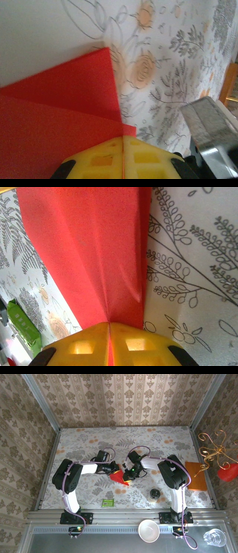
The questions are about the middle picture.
**Question:** the depth at the small green packet at (22, 327)?
a. 10 centimetres b. 42 centimetres c. 21 centimetres d. 84 centimetres
**Answer:** c

**Question:** Test item: indicate whether the small green packet at (22, 327) is located left or right of the gripper.
a. left b. right
**Answer:** a

